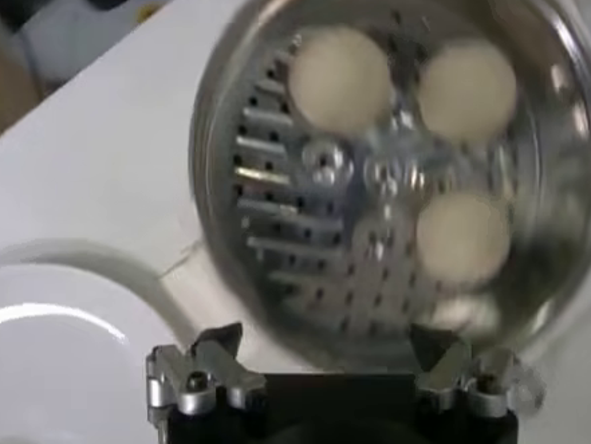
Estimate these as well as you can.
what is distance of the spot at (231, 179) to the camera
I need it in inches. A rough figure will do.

approx. 13 in

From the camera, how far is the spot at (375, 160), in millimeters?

approx. 349 mm

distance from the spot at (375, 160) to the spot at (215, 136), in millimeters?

approx. 126 mm

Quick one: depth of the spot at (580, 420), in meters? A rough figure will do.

approx. 0.55 m

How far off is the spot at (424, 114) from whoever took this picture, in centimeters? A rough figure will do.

approx. 34 cm

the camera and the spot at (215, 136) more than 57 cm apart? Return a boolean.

false

